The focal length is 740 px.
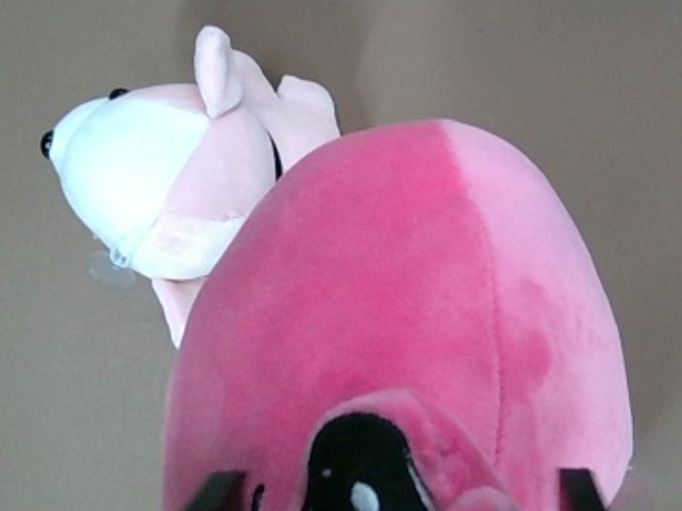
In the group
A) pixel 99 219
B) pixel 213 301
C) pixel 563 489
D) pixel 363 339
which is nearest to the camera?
pixel 563 489

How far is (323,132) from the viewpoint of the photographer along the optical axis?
1.590 feet

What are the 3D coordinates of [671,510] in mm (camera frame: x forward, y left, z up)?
(653, -306, -238)

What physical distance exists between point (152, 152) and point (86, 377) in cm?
31.4

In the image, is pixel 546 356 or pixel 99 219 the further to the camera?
pixel 99 219

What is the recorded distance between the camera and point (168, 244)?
383 mm

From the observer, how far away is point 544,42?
490mm

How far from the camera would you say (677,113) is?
1.648ft

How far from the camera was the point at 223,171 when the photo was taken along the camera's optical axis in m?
0.381

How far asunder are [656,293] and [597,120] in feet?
0.509

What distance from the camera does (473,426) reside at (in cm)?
15.0

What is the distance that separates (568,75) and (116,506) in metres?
0.527

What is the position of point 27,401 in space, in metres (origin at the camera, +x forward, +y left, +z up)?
(0.639, 0.250, -0.118)

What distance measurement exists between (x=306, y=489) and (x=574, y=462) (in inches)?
2.44

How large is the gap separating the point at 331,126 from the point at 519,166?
310 millimetres

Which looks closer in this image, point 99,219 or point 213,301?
point 213,301

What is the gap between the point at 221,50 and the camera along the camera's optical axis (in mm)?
376

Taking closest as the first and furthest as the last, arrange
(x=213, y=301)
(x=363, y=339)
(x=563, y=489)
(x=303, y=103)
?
(x=563, y=489), (x=363, y=339), (x=213, y=301), (x=303, y=103)

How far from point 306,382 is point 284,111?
0.336 m

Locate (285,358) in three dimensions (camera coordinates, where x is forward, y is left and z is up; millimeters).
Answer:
(167, 12, -23)

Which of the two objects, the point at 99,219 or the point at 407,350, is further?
the point at 99,219

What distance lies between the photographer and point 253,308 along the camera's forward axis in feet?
0.586

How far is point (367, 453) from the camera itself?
5.54 inches
